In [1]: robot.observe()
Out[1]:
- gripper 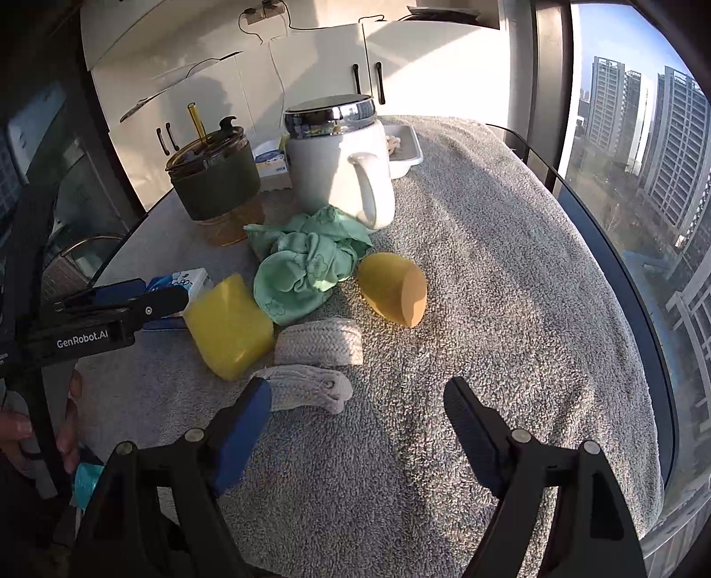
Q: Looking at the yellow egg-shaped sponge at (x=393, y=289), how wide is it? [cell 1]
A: 4.7 cm.
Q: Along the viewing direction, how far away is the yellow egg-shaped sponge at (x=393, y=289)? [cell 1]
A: 15.6 cm.
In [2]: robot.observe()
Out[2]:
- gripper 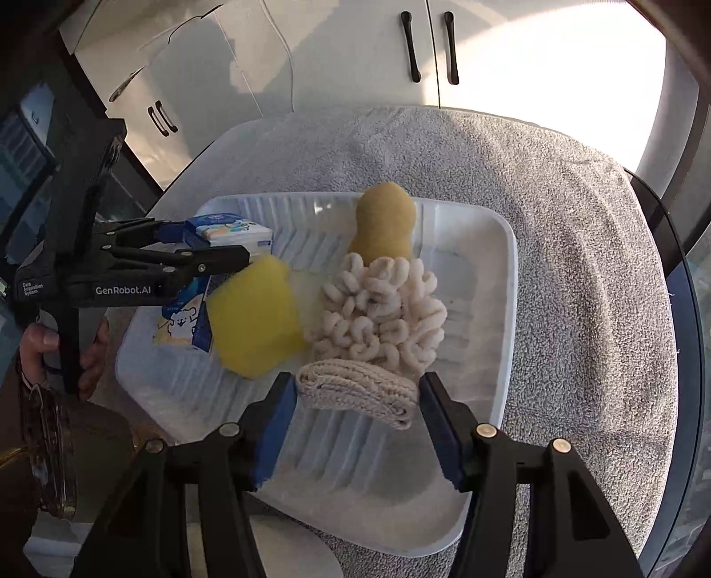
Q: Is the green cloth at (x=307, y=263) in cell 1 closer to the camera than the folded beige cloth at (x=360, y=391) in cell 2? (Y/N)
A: N.
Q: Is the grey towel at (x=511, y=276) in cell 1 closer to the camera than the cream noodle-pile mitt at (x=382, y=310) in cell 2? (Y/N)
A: N.
